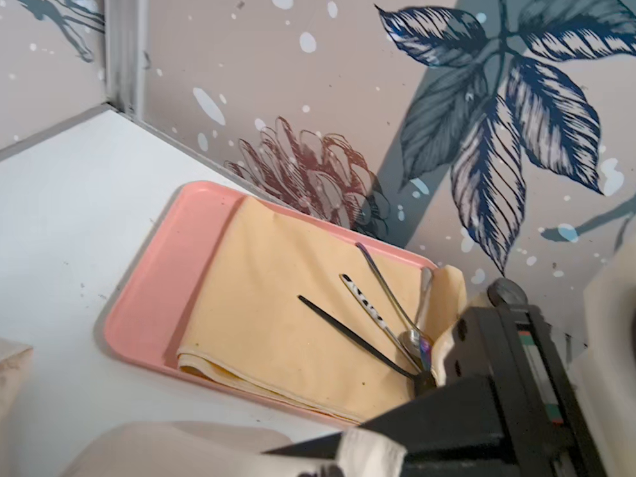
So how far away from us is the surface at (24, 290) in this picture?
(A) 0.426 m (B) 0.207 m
(A)
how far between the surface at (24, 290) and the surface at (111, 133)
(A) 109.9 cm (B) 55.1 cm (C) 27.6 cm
(C)
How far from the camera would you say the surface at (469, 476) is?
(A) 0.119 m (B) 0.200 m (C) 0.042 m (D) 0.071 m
(A)
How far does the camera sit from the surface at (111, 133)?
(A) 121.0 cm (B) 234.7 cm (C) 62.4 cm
(C)
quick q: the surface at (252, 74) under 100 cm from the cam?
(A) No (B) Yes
(B)
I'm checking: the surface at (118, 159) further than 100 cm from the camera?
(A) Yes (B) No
(B)
